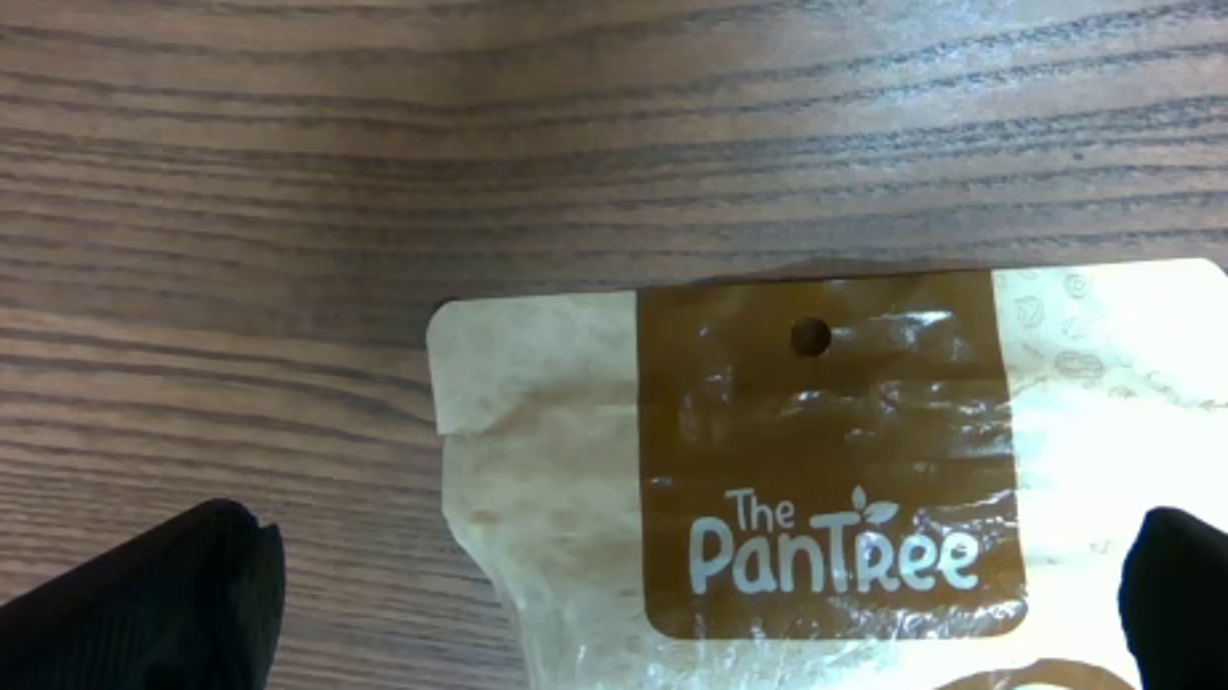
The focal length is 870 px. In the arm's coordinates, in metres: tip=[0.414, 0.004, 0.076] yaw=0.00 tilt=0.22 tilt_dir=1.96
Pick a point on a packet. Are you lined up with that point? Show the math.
Packet: pixel (808, 483)
Where the gripper would land: (704, 320)
Offset right in the picture ~ 0.021 m
Offset up in the picture ~ -0.026 m
Picture right, in the arm's axes = (cos(yaw), sin(yaw)) = (cos(0.00), sin(0.00)) = (1.000, 0.000)
Picture up, in the arm's axes = (-sin(yaw), cos(yaw)) = (0.000, 1.000)
Move = offset right * picture right + offset up * picture up = 0.021 * (1.000, 0.000) + (-0.026) * (0.000, 1.000) = (0.021, -0.026) m
Target = tip + move = (0.414, 0.004) + (0.021, -0.026) = (0.435, -0.022) m
Length of the move = sqrt(0.021**2 + (-0.026)**2) = 0.033 m
Lined up (within 0.02 m)? 0.033 >= 0.02, so no
